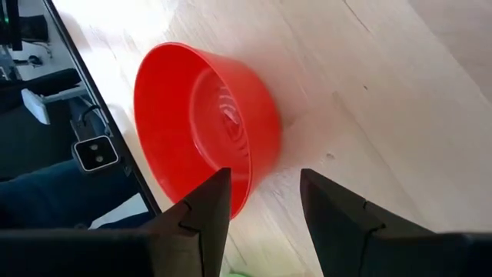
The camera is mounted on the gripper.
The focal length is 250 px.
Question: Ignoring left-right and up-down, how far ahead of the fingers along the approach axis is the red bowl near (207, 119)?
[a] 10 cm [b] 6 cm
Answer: [a] 10 cm

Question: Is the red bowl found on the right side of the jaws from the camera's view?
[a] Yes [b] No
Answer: [b] No

